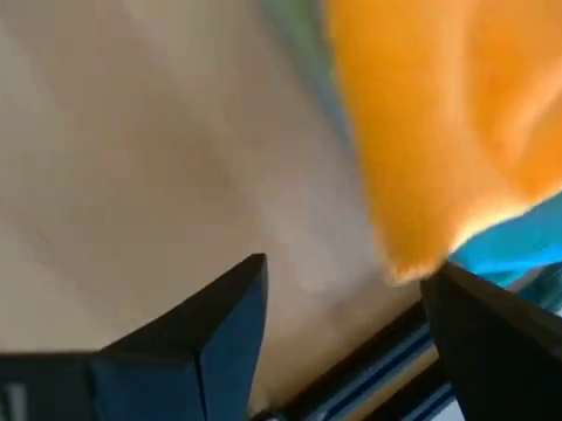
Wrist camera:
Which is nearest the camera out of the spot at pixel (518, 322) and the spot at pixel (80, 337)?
spot at pixel (518, 322)
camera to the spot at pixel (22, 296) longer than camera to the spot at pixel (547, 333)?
Yes
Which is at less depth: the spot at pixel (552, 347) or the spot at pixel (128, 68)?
spot at pixel (552, 347)
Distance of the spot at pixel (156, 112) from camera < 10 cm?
No
